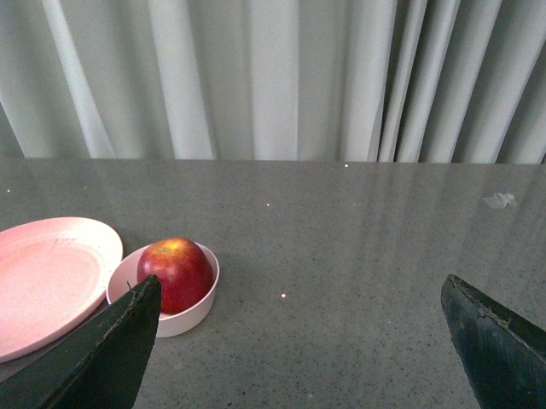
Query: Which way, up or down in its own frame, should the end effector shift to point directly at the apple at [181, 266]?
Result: Down
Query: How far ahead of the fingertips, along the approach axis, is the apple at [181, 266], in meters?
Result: 0.191 m
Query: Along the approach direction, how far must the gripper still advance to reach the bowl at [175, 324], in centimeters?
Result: 16.1 cm
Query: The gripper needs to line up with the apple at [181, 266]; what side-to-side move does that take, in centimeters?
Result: Left: 10.1 cm
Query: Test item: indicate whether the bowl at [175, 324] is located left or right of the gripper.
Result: Left
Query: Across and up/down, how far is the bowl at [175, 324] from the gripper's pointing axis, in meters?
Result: Left: 0.107 m and down: 0.203 m
